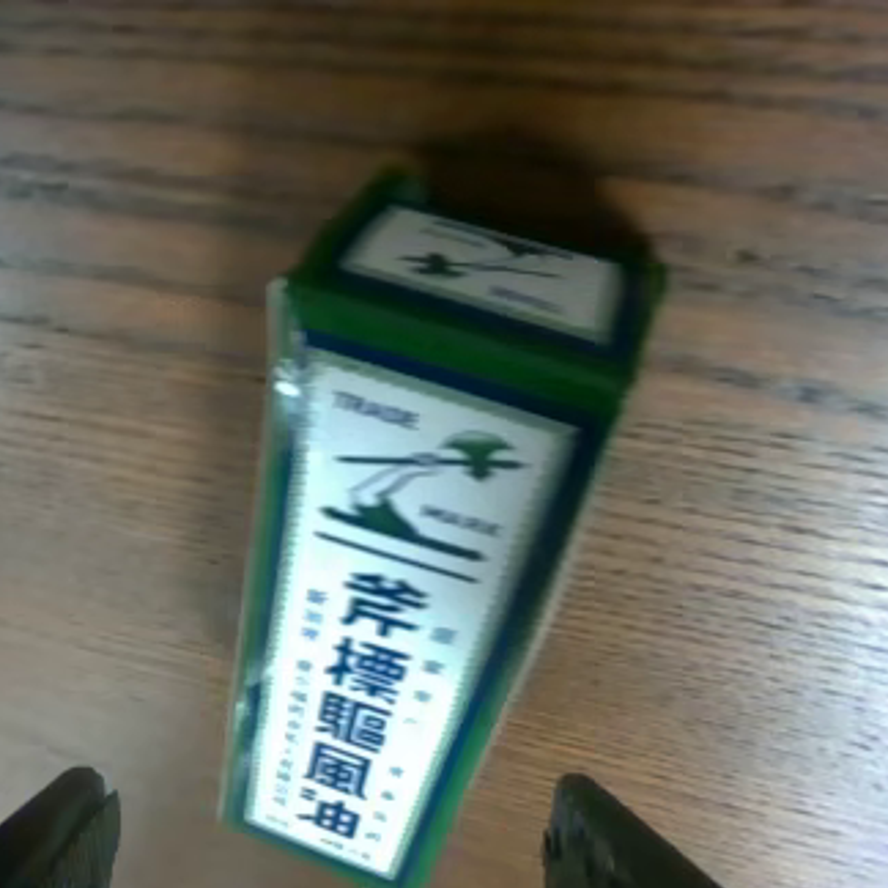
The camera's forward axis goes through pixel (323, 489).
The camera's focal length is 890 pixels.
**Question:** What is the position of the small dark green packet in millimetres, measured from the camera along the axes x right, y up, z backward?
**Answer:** (11, 13, -74)

